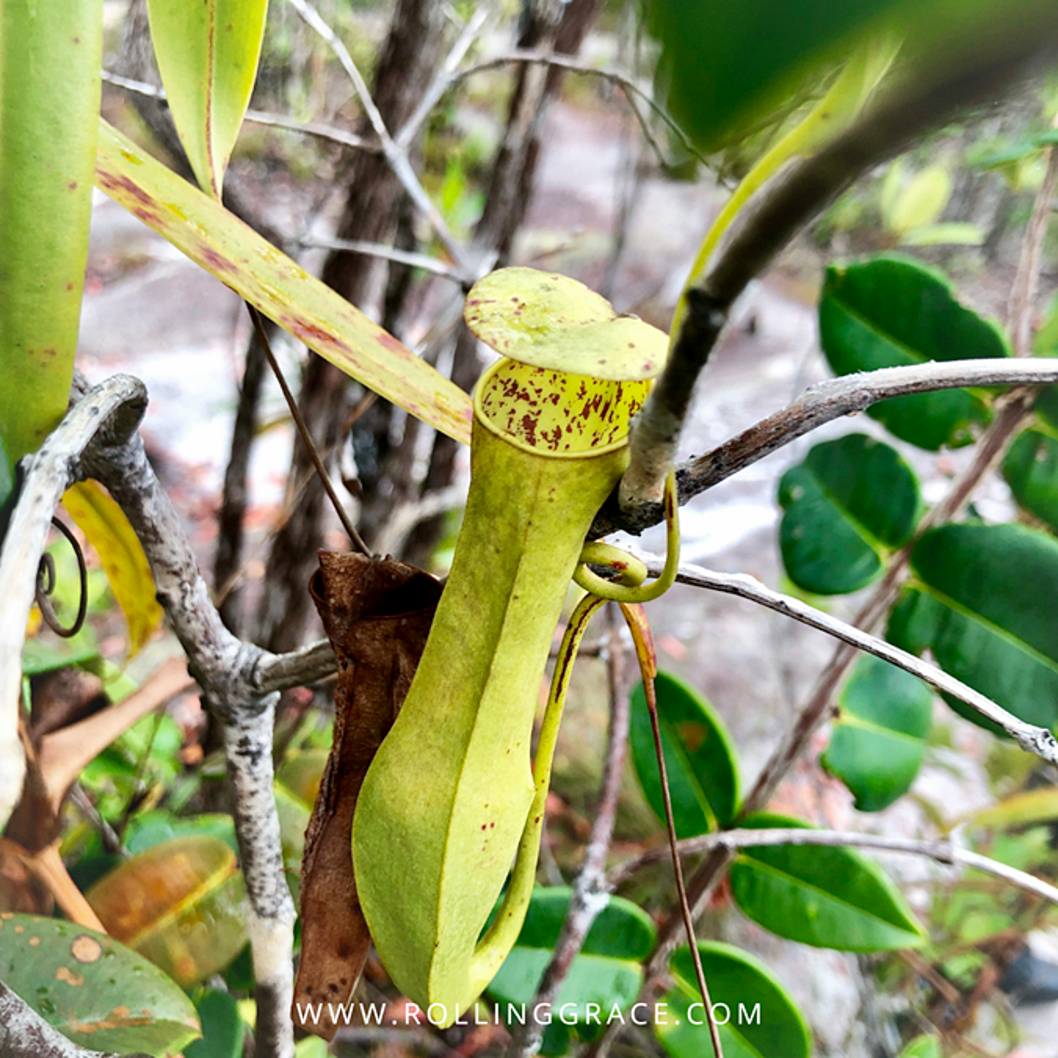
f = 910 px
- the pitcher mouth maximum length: 27 millimetres
